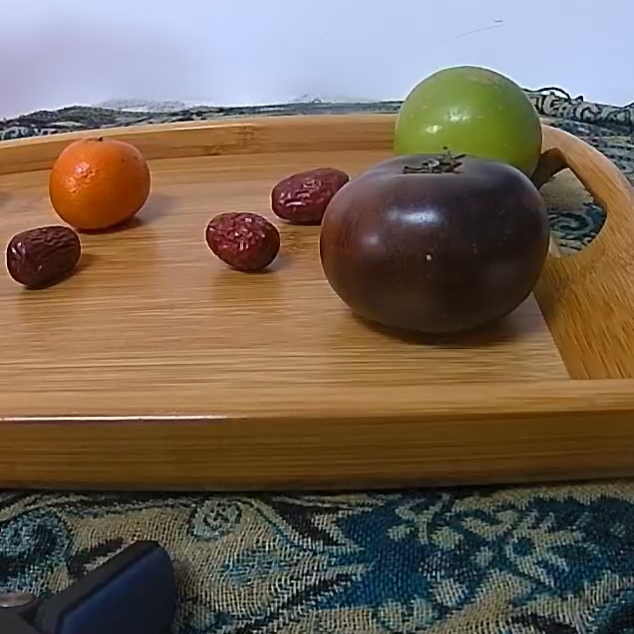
* **gripper opening for the dark purple tomato:** 6.3 cm
* **the bamboo tray depth value:** 20.0 cm
* **the dark purple tomato distance from viewpoint:** 18.9 cm
